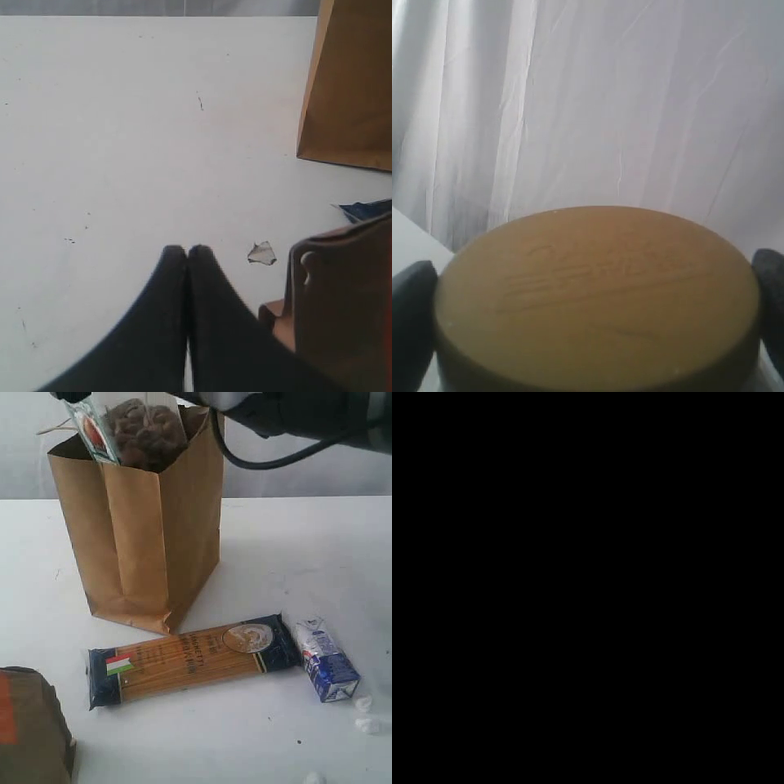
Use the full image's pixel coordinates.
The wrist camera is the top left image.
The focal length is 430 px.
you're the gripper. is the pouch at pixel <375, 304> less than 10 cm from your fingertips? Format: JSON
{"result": true}

